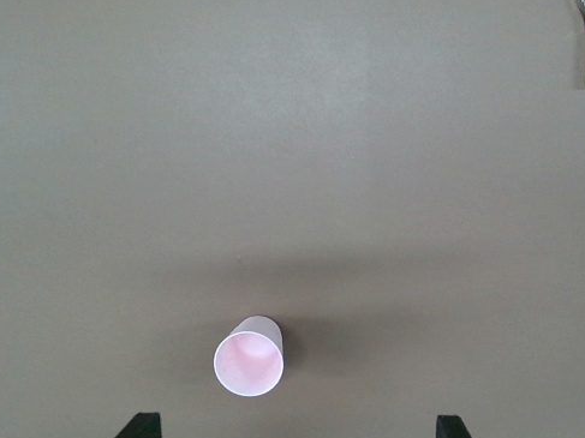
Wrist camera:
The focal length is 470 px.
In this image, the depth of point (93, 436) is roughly 61.8 cm.
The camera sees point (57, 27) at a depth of 54.8 cm.
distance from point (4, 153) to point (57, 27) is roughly 15.7 cm
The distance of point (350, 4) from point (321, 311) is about 35.5 cm.
